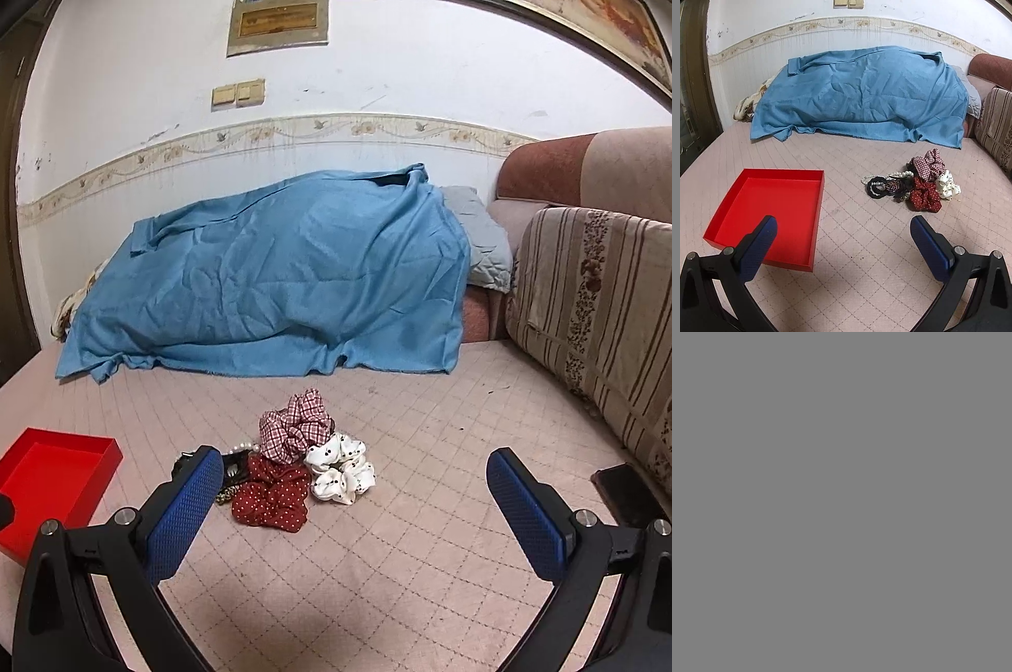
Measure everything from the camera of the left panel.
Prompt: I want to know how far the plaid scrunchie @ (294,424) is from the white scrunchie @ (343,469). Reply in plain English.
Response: The segment joining the plaid scrunchie @ (294,424) and the white scrunchie @ (343,469) has a length of 7.5 centimeters.

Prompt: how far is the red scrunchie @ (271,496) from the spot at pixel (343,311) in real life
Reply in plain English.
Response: The distance separating the spot at pixel (343,311) and the red scrunchie @ (271,496) is roughly 39.3 centimeters.

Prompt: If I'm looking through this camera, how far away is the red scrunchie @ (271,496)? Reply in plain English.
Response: The distance between the camera and the red scrunchie @ (271,496) comes out to 30.2 centimeters.

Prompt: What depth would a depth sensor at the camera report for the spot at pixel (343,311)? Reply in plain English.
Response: Measured from the camera, the spot at pixel (343,311) is 61.7 centimeters away.

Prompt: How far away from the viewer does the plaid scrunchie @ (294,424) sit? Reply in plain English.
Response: Measured from the camera, the plaid scrunchie @ (294,424) is 35.2 centimeters away.

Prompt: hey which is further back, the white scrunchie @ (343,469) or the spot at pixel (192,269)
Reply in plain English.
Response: Comparing the spot at pixel (192,269) and the white scrunchie @ (343,469), the more distant object is the spot at pixel (192,269).

